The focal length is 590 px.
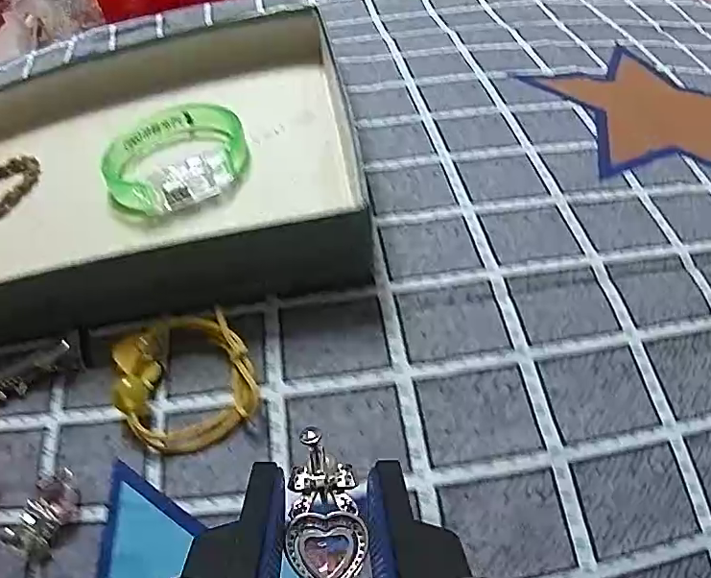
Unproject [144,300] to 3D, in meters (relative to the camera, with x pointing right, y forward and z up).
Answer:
(-0.081, 0.218, -0.004)

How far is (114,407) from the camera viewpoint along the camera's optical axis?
0.653 feet

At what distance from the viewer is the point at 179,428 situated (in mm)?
191

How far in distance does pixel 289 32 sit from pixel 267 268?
0.675ft

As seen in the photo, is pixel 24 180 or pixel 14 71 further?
pixel 14 71

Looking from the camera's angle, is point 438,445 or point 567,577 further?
point 438,445

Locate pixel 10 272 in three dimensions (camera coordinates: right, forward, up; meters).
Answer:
(-0.167, 0.253, 0.011)

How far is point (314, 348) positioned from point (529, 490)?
0.089 meters

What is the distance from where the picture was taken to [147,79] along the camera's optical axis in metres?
0.354

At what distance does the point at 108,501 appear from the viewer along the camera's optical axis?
0.570ft

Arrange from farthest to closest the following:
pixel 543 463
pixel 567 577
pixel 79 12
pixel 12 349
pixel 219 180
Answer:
pixel 79 12
pixel 219 180
pixel 12 349
pixel 543 463
pixel 567 577

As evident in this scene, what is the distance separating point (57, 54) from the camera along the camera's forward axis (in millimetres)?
450

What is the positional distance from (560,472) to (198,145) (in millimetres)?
238

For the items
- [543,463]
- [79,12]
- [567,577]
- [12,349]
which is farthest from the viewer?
[79,12]

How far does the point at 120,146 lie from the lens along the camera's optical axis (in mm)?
290

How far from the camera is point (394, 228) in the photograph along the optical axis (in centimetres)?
24.8

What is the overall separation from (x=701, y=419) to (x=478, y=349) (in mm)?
84

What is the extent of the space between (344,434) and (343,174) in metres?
0.134

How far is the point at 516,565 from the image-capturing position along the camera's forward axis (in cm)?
15.1

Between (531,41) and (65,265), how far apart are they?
32.0 cm

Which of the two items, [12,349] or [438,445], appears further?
[12,349]

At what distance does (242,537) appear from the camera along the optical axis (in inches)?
3.37

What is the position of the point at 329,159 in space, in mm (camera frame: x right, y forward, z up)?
(-12, 282, 63)
